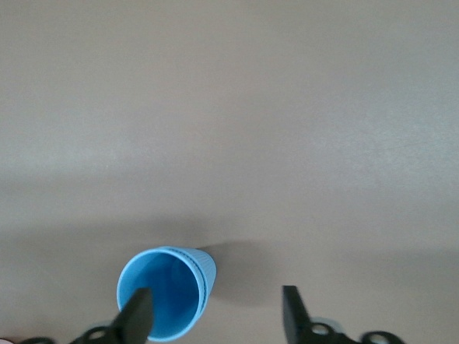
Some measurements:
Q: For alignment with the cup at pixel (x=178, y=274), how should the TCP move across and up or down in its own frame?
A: left 5.8 centimetres, down 6.7 centimetres
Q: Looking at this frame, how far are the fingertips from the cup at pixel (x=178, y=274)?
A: 21.1 centimetres
